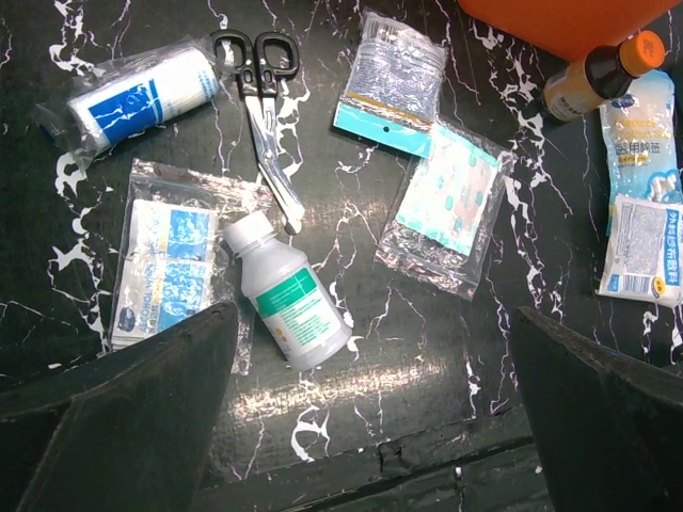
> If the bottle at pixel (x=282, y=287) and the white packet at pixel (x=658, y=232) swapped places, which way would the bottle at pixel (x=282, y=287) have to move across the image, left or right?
Right.
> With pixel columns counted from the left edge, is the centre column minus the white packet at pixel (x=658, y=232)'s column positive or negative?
Negative.
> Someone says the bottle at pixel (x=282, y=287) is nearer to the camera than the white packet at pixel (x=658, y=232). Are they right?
Yes.
